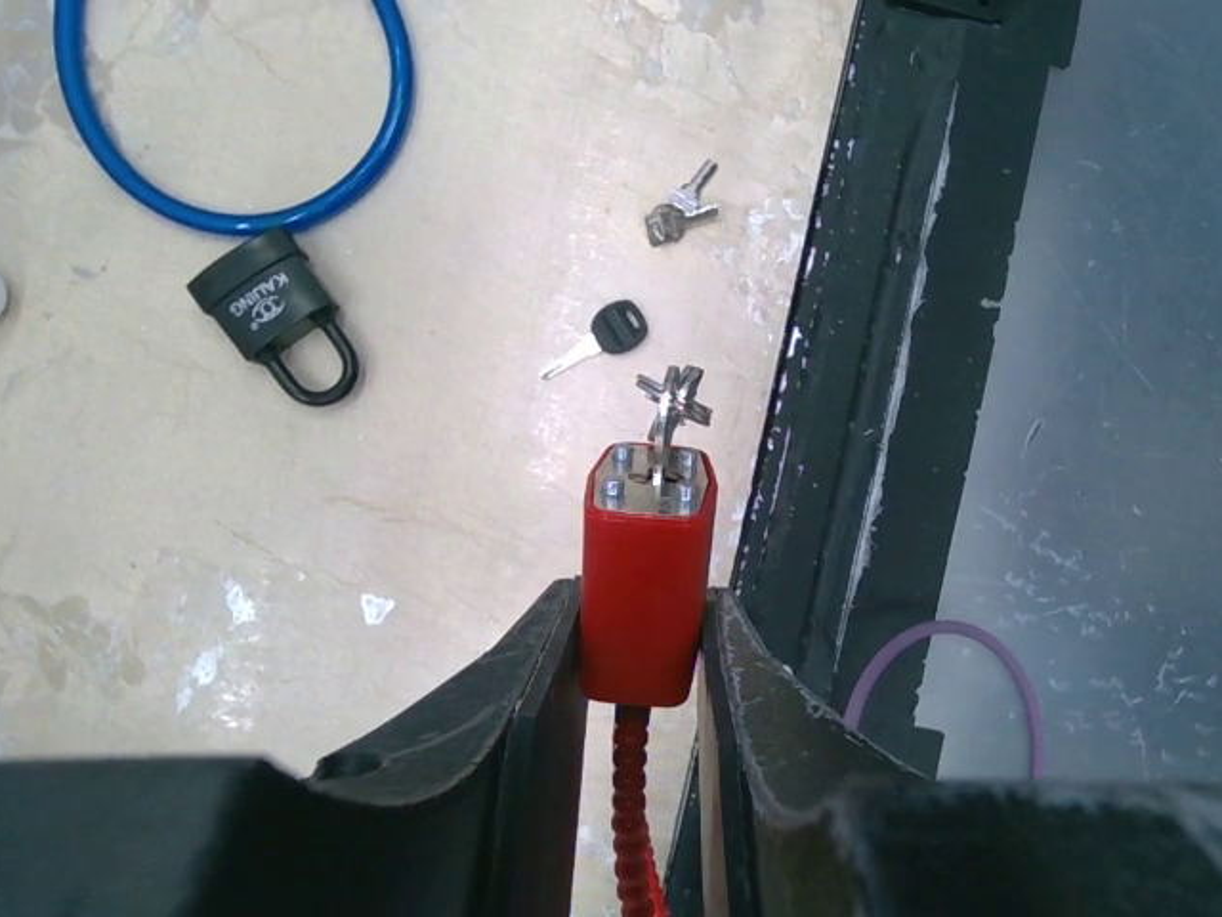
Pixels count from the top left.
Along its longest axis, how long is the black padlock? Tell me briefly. It comes to about 8.8 cm.
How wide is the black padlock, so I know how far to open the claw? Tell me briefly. Approximately 5.1 cm.
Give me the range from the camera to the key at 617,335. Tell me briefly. Around 44.2 cm.
